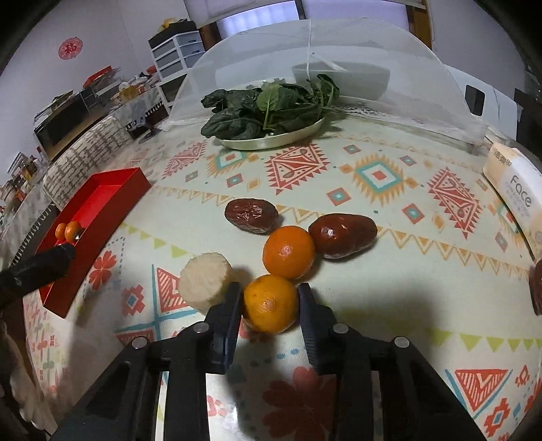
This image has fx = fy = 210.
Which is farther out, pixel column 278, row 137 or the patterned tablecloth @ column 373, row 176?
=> pixel column 278, row 137
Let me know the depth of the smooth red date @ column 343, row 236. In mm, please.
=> 119 millimetres
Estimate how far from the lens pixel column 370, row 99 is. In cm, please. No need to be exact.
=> 25 centimetres
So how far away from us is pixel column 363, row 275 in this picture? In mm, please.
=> 127 millimetres
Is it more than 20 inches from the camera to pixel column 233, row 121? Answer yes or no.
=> no
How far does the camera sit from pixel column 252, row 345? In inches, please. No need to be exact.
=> 5 inches
